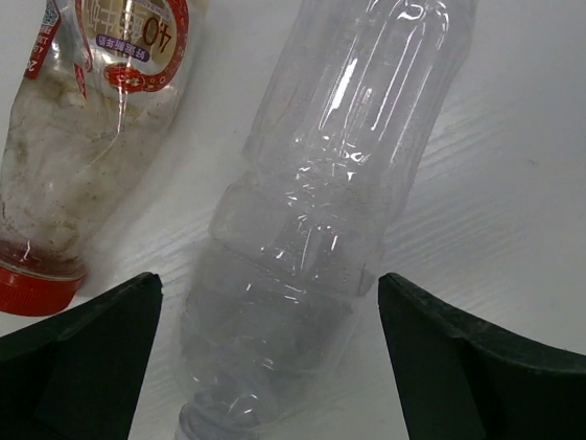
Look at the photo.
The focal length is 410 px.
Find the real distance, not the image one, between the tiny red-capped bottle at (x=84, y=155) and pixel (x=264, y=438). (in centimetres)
About 14.5 cm

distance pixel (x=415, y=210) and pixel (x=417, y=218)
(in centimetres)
About 0.4 cm

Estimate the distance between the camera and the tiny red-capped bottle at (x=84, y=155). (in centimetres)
About 15.2 cm

